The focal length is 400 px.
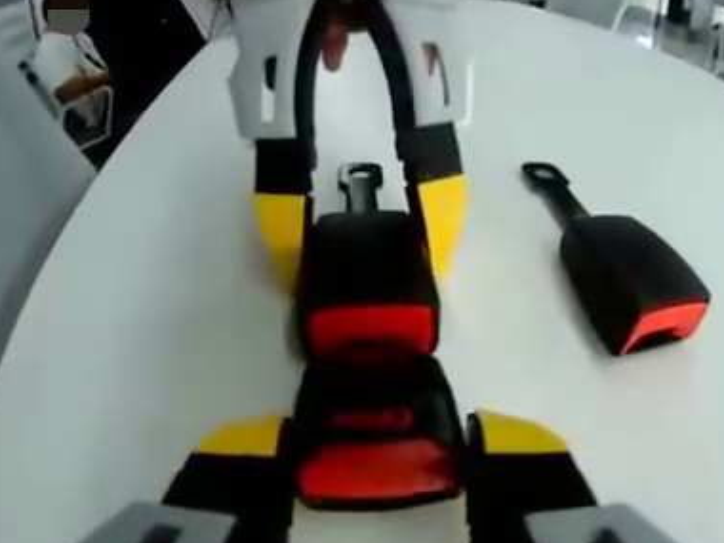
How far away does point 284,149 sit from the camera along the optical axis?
153 mm

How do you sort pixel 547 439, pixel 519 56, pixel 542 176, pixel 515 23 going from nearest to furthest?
pixel 547 439
pixel 542 176
pixel 519 56
pixel 515 23

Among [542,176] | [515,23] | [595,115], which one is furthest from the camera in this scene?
[515,23]

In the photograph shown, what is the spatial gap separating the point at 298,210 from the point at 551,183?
0.508 feet

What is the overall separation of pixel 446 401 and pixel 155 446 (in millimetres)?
104

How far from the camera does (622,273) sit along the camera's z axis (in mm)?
136

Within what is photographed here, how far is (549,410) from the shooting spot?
128mm

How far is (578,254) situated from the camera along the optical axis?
6.37 inches

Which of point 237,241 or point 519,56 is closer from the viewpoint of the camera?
point 237,241

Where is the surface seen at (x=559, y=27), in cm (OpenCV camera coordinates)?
(51.1, -61.9, 80.0)

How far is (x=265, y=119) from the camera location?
0.15 meters

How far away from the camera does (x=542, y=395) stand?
0.436 feet

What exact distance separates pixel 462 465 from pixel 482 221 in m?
0.14

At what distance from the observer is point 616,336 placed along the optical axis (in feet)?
0.44

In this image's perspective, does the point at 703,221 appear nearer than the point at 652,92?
Yes

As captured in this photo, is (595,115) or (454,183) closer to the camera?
(454,183)

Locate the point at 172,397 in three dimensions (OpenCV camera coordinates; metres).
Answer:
(-0.073, 0.050, 0.139)

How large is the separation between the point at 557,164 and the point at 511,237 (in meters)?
0.10

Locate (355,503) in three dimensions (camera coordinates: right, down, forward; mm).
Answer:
(-2, 67, 101)

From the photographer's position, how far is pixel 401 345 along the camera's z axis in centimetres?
13.2

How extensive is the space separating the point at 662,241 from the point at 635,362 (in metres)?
0.06

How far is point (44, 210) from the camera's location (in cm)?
22.9

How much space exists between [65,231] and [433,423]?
0.27 meters
